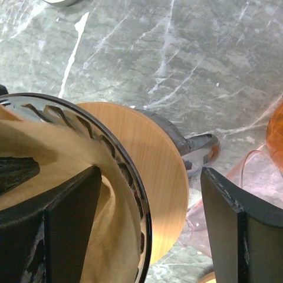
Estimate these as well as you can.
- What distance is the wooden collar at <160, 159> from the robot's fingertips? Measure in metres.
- around 0.012 metres
